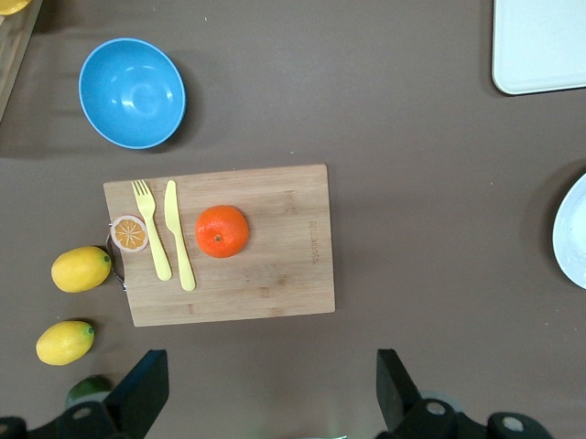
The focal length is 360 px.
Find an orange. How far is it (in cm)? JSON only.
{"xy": [221, 226], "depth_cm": 48.2}
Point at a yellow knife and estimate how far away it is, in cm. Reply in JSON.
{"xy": [171, 208], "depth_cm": 52.8}
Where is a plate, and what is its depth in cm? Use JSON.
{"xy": [570, 219], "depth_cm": 54.0}
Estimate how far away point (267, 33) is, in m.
0.48
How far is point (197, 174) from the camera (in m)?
0.53
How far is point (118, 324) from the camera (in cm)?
59.0
